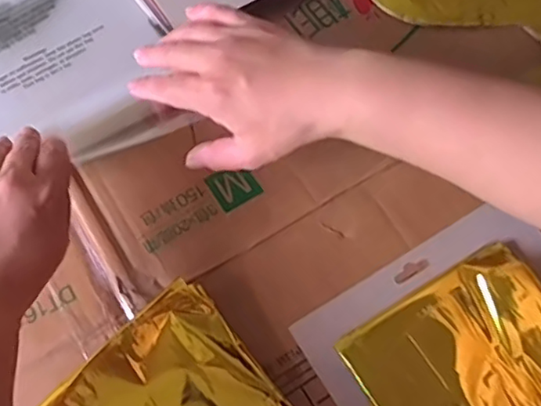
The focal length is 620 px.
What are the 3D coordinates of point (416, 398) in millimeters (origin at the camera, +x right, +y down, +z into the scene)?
(95, 127, 413)

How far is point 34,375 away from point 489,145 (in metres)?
0.32

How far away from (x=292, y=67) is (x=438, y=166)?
0.11 meters

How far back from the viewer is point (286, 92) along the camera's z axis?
0.37 m

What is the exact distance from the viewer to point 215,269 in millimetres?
448

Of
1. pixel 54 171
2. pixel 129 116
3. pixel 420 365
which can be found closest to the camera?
pixel 54 171

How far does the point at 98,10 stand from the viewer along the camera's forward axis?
0.50m

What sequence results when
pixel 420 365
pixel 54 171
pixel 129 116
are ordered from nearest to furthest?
pixel 54 171, pixel 420 365, pixel 129 116

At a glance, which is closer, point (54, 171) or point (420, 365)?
point (54, 171)

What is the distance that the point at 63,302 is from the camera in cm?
43.6

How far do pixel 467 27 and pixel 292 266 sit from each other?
0.26m

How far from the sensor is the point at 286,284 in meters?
0.45

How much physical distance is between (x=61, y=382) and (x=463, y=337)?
27.2 cm

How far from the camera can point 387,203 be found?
474mm

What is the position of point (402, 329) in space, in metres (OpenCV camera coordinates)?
(0.087, 0.085, 0.425)

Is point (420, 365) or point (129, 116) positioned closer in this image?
point (420, 365)

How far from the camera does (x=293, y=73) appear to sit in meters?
0.38

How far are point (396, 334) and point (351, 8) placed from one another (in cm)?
28.9

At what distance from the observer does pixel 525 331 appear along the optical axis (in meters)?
0.43

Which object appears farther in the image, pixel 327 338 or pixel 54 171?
pixel 327 338

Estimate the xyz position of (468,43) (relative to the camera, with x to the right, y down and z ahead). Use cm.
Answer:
(16.5, -13.4, 54.0)

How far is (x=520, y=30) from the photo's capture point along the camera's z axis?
543 mm

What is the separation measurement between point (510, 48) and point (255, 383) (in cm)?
35.0
